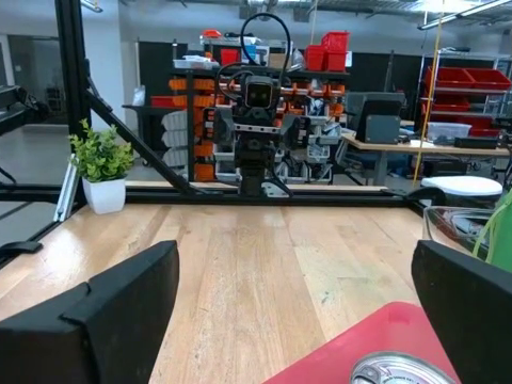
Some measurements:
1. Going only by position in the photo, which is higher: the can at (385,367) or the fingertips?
In the photo, the fingertips appear higher than the can at (385,367).
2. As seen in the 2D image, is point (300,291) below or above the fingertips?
Point (300,291) appears below the fingertips in the 2D image.
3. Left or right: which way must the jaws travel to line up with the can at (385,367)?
Right, no doubt.
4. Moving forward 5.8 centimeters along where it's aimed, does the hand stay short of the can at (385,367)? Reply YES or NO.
YES
